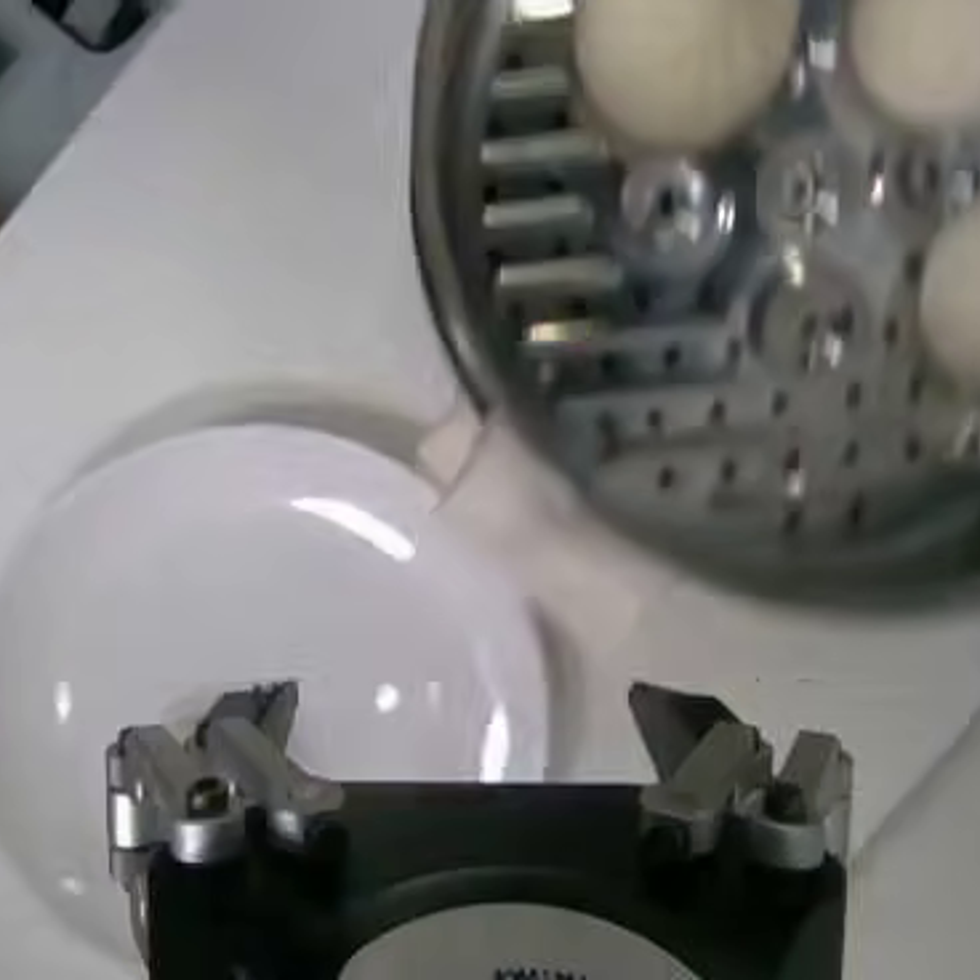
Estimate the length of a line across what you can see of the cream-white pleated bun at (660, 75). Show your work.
Actual size ~ 6.9 cm
Edge pixels: (581, 75), (784, 75)
Apparent size = 784 - 581 = 203 px
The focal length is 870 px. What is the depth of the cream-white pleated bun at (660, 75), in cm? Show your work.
Depth = focal length * actual size / apparent size = 870 * 6.9 / 203 = 29.6 cm
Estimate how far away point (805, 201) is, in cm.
32.7
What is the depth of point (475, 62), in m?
0.317
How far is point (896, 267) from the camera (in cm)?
33.0
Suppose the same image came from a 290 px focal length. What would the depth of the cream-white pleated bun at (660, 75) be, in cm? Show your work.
Depth = focal length * actual size / apparent size = 290 * 6.9 / 203 = 9.9 cm
